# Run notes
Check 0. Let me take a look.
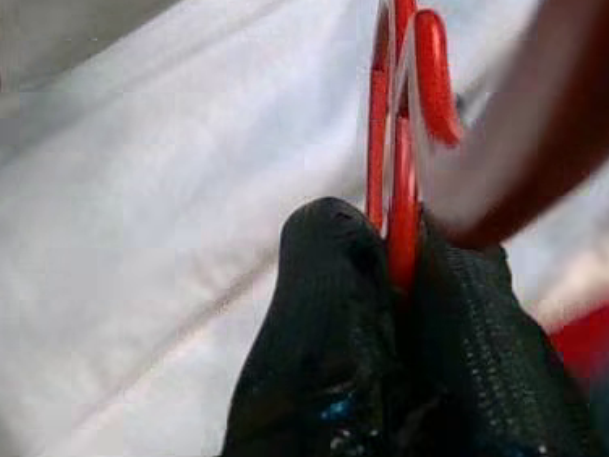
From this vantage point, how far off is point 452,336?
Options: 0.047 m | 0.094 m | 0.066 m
0.066 m

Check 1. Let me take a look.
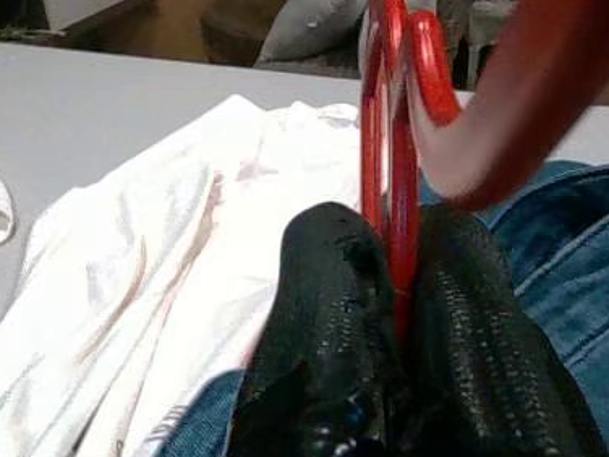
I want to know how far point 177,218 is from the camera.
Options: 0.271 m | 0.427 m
0.427 m

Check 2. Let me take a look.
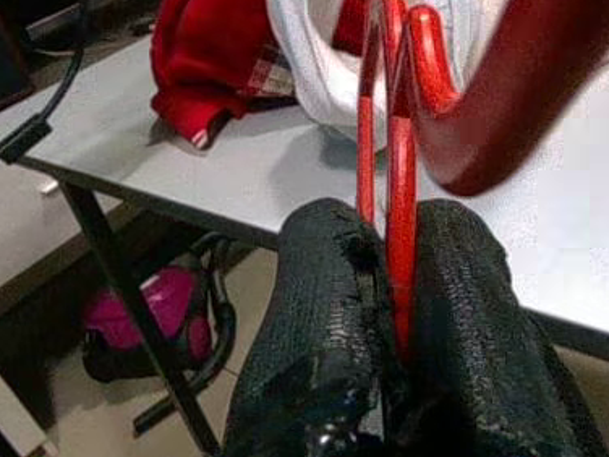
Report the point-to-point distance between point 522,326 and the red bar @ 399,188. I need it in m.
0.025 m

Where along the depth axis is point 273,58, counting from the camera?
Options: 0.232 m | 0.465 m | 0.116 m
0.465 m

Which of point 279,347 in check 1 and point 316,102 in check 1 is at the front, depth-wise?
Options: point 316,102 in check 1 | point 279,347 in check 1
point 279,347 in check 1

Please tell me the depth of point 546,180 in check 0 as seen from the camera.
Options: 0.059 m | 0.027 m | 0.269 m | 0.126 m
0.059 m

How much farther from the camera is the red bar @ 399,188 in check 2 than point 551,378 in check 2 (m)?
0.021 m

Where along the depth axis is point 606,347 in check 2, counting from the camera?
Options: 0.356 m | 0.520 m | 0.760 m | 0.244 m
0.244 m

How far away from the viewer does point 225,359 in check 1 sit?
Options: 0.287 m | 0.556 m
0.287 m

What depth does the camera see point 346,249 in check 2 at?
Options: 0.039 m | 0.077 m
0.077 m

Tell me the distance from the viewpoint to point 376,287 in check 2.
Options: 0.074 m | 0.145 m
0.074 m

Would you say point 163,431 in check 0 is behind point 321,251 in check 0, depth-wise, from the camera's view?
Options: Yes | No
Yes

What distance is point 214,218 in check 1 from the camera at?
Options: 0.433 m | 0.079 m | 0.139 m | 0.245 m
0.433 m

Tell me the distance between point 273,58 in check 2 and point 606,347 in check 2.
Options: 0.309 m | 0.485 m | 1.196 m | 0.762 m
0.309 m

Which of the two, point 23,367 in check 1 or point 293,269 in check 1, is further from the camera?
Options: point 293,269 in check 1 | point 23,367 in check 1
point 23,367 in check 1

